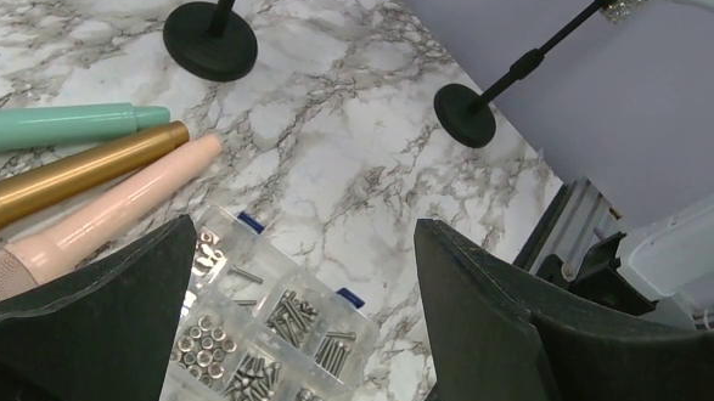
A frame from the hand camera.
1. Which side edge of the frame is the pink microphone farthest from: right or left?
right
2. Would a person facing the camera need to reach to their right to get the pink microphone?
yes
